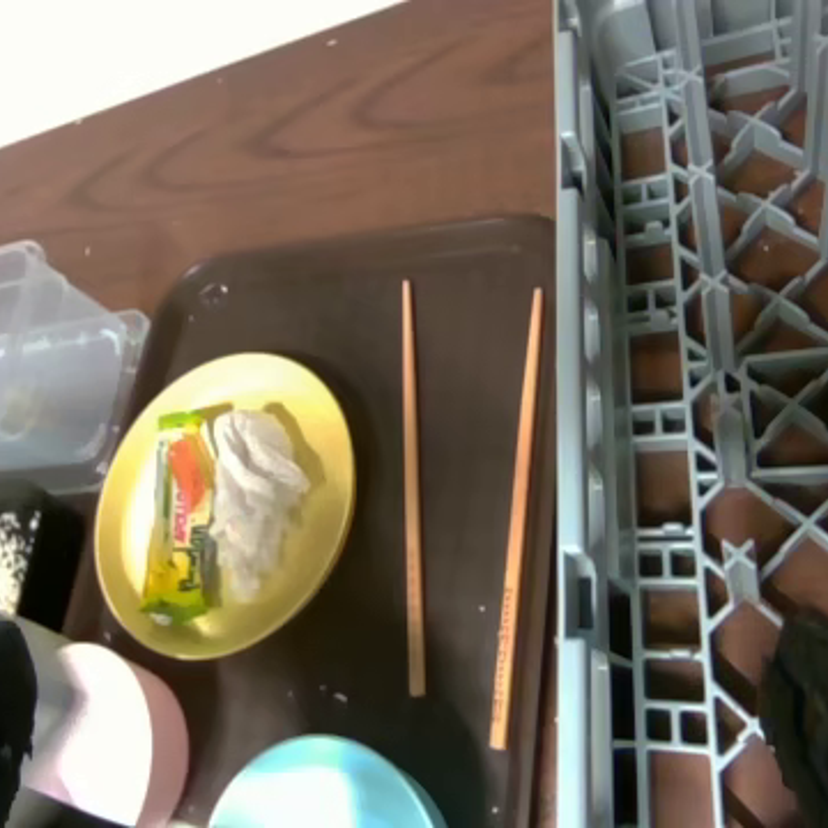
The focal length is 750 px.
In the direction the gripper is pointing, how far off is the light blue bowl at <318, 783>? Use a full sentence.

The light blue bowl at <318, 783> lies ahead of the gripper tips, along the gripper axis, by 16.7 cm.

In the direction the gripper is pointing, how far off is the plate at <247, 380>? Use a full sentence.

The plate at <247, 380> lies ahead of the gripper tips, along the gripper axis, by 36.9 cm.

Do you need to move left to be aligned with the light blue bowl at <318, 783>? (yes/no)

Yes.

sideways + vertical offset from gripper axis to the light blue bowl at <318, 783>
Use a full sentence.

To line the gripper up with the light blue bowl at <318, 783> in its own frame, it should move 3.2 cm left and 22.5 cm down.

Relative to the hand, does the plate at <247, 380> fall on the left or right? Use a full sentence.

Relative to the gripper, the plate at <247, 380> is on the left.

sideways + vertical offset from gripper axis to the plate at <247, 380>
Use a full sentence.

To line the gripper up with the plate at <247, 380> in its own frame, it should move 9.1 cm left and 10.9 cm down.

